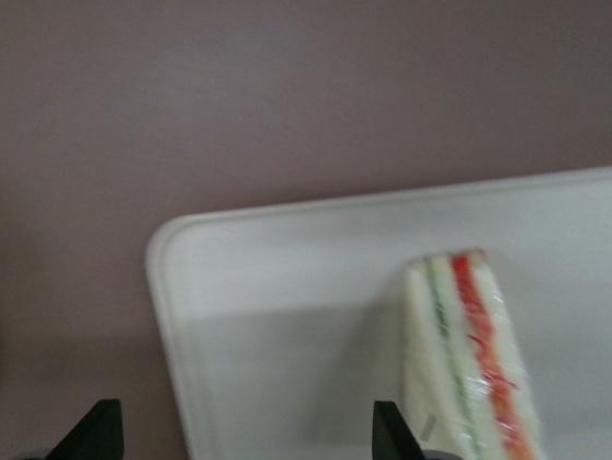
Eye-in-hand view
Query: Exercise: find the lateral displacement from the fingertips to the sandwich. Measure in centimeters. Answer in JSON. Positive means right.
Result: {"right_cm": 11.8}
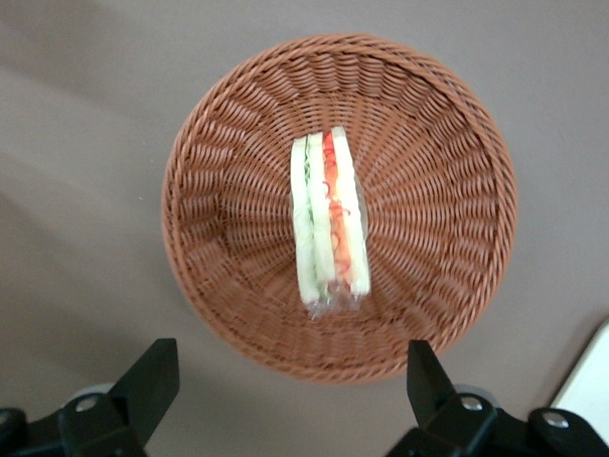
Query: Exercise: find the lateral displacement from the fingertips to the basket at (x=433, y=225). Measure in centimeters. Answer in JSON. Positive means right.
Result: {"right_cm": 11.4}
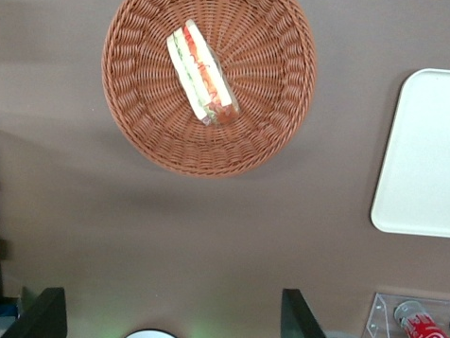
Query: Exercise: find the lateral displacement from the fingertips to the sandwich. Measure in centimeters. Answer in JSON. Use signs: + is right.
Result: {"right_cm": 1.2}
